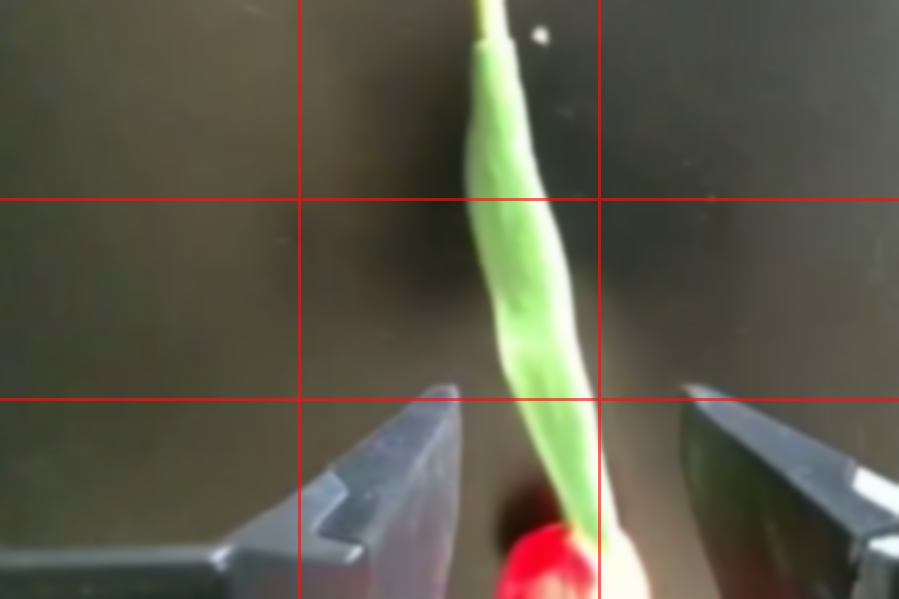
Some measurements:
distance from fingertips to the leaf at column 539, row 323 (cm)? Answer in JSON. {"value_cm": 2.3}
